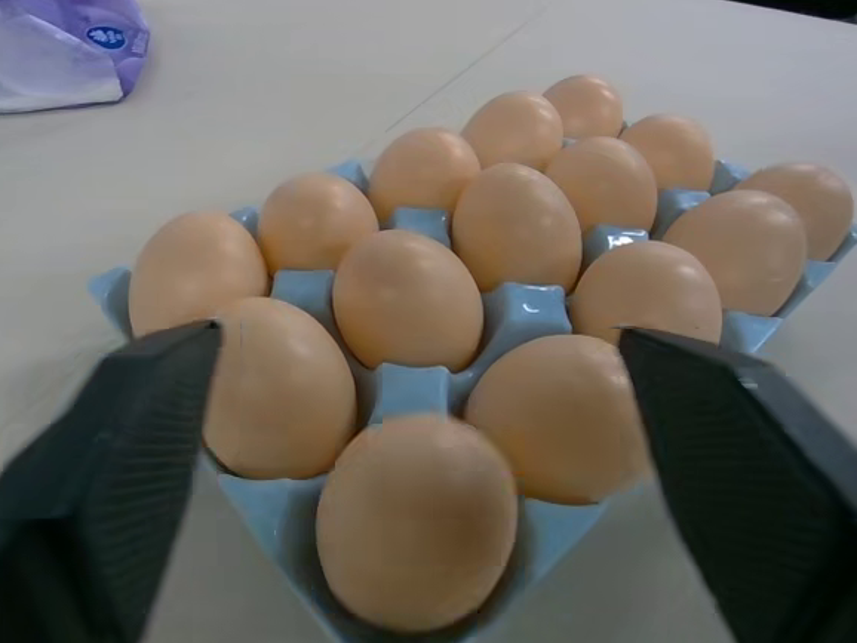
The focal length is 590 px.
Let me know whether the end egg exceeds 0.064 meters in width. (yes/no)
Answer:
no
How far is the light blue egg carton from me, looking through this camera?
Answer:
0.137 meters
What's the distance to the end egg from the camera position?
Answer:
0.105 meters
